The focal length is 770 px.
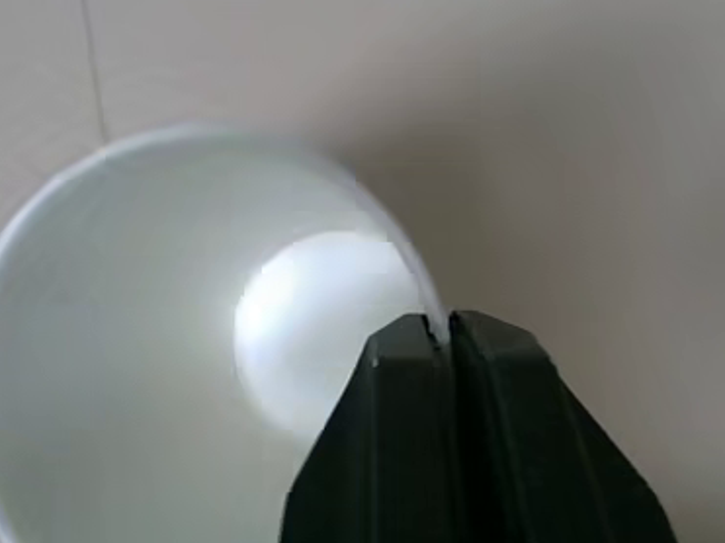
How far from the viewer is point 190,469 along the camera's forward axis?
0.465 feet

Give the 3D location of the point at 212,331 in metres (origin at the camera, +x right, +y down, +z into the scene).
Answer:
(-0.030, 0.012, 0.156)

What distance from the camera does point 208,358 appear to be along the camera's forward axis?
0.15 m

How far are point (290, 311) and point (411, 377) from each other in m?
0.09

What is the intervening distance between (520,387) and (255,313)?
0.311 ft

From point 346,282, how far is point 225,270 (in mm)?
24

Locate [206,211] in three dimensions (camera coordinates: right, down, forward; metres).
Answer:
(-0.027, -0.010, 0.133)

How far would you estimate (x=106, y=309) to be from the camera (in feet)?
0.43

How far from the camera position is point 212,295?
0.15 meters

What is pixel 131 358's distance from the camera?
0.453 feet

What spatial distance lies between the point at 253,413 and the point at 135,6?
186 millimetres

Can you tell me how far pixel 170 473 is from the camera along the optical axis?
13.7 centimetres

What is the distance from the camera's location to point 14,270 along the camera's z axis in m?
0.11

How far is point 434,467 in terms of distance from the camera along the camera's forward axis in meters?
0.07

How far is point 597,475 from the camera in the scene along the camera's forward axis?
0.07 m

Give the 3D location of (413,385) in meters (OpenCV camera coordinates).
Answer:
(0.005, 0.011, 0.074)
